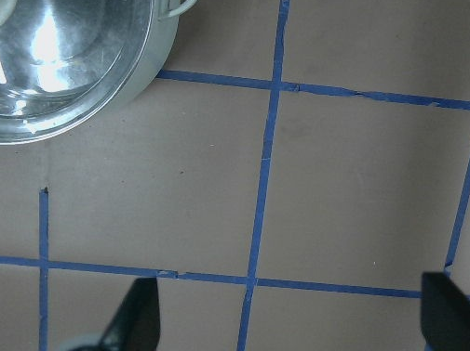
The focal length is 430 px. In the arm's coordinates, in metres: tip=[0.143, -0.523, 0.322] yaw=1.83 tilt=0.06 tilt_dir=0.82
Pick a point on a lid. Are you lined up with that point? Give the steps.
Lid: pixel (59, 26)
Spot straight below the gripper: (257, 134)
Gap right in the picture ≈ -0.166 m
Gap up in the picture ≈ 0.113 m
Picture right, in the arm's axes = (cos(yaw), sin(yaw)) = (cos(1.83), sin(1.83)) = (-0.256, 0.967)
Picture up, in the arm's axes = (-sin(yaw), cos(yaw)) = (-0.967, -0.256)
Move = gap right × picture right + gap up × picture up = -0.166 × (-0.256, 0.967) + 0.113 × (-0.967, -0.256) = (-0.067, -0.189) m
Goal = tip + move = (0.143, -0.523) + (-0.067, -0.189) = (0.076, -0.712) m
Length of the move = √((-0.067)² + (-0.189)²) = 0.201 m
Lined up (within 0.02 m)? 0.201 ≥ 0.02, so no
